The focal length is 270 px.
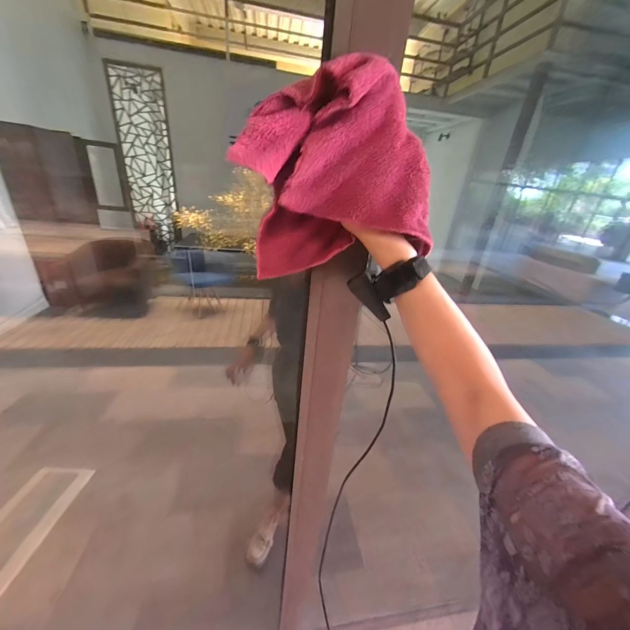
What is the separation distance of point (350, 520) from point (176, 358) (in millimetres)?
1899

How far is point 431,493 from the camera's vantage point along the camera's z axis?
1315 mm

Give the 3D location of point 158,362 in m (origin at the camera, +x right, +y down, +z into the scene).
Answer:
(-1.400, 0.423, 2.420)

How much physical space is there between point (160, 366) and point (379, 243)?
2.618m

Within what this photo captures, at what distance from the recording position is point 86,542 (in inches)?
47.70

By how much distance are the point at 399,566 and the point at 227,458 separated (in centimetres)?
98.9

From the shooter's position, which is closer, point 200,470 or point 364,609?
point 364,609

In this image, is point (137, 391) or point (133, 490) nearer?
point (133, 490)

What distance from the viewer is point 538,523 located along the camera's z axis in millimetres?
197

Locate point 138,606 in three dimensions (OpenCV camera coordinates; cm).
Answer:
(-70.1, 115.3, 106.9)

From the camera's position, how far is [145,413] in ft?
7.709

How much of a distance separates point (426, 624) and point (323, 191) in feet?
5.168

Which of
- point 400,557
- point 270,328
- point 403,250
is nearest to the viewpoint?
point 403,250

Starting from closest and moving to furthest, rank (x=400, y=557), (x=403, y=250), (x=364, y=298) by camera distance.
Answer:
1. (x=403, y=250)
2. (x=364, y=298)
3. (x=400, y=557)

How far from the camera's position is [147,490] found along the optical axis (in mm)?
1391

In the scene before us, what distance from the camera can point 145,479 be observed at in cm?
141.9

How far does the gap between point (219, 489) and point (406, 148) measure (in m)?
1.710

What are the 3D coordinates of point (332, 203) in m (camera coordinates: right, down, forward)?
(0.020, -0.128, 0.309)

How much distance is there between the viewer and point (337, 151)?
0.290 m

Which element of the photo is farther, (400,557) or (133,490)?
(133,490)

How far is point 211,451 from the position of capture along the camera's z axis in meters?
1.543

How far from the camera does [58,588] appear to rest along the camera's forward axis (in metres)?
1.082

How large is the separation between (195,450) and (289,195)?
166.2 centimetres
